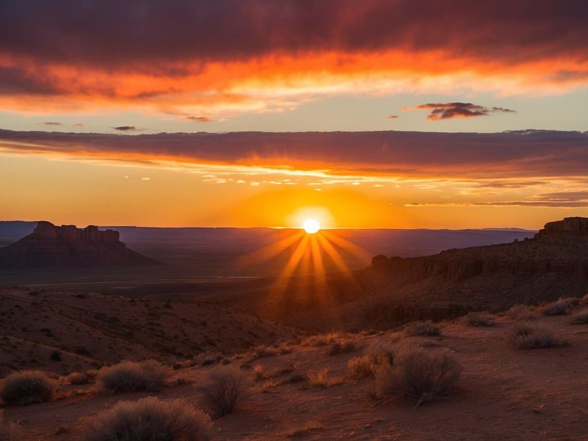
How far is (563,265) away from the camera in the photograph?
61.1 m

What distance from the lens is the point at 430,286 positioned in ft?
228

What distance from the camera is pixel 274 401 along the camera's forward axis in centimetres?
1348

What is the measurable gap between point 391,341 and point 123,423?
10.8 m

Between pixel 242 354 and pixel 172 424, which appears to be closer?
pixel 172 424

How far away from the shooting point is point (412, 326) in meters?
20.9

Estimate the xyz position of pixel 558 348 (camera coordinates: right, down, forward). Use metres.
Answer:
(6.63, 3.20, 14.42)

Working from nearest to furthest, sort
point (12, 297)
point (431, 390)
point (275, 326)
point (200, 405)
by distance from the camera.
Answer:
point (431, 390)
point (200, 405)
point (12, 297)
point (275, 326)

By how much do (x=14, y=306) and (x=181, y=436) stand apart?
126ft

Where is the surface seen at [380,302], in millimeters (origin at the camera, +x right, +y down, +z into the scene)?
(10013, 9461, 66657)

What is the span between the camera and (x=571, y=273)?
59881mm

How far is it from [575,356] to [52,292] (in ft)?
165

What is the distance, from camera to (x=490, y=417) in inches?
373

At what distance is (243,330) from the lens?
51.5 meters

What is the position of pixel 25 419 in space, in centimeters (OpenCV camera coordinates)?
(-683, 508, 1490)

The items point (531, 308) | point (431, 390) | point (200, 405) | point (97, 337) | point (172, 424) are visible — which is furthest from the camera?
point (97, 337)

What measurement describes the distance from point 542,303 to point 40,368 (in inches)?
905

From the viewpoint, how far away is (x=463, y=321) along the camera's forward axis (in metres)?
22.2

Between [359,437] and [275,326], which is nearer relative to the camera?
[359,437]

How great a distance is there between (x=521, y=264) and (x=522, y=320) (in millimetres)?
47256

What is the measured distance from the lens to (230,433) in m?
11.1

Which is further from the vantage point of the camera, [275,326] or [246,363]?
[275,326]

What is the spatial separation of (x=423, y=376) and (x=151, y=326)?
127 ft
